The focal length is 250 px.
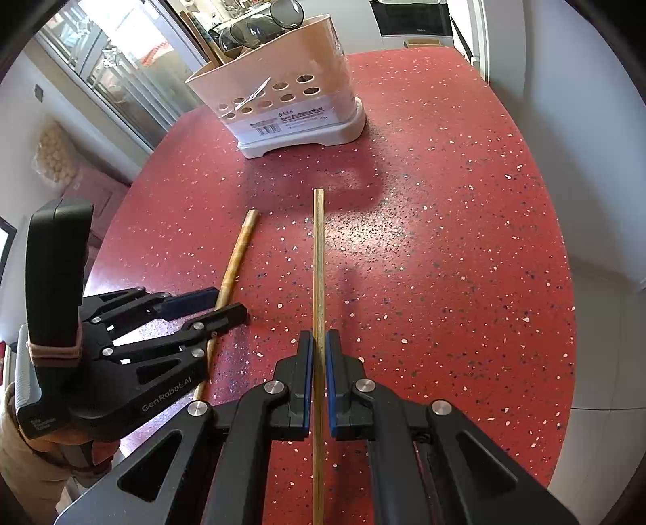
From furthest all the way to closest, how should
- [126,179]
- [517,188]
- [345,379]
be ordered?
1. [126,179]
2. [517,188]
3. [345,379]

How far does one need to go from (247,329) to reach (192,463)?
144mm

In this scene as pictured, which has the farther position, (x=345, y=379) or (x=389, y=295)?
(x=389, y=295)

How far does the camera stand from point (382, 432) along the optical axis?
0.180ft

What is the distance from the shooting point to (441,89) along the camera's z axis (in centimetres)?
22.3

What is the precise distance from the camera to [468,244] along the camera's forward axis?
0.485 ft

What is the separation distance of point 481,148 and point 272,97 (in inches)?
7.95

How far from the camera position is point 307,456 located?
0.131 metres

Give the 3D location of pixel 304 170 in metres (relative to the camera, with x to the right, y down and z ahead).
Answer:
(-0.012, -0.105, 0.233)

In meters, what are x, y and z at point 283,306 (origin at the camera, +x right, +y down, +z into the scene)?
(-0.024, 0.022, 0.181)

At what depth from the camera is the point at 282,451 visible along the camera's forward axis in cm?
13.7

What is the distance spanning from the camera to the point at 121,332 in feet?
0.422

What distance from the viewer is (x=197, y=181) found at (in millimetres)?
309

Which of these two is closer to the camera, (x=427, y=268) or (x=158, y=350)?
(x=158, y=350)

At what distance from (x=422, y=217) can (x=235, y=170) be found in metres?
0.231

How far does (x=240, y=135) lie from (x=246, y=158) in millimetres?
40

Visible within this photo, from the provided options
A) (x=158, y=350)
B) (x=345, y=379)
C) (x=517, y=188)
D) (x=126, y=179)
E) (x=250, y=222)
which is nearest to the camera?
(x=345, y=379)

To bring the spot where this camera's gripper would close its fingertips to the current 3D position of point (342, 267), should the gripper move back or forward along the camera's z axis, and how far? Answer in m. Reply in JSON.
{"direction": "forward", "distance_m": 0.047}

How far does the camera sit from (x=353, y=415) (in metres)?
0.067

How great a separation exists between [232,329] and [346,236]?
0.381ft

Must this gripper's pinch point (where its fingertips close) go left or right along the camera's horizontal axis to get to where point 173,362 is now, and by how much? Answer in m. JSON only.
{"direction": "left", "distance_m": 0.080}

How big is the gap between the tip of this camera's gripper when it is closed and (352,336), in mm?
34

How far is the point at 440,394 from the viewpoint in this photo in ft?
0.395

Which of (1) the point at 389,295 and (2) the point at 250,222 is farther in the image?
(2) the point at 250,222

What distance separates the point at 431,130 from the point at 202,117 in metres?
0.528

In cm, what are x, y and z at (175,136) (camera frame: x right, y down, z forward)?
(-35.3, -35.0, 47.8)

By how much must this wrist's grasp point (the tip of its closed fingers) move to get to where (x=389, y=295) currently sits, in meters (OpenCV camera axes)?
(0.046, -0.024, 0.027)
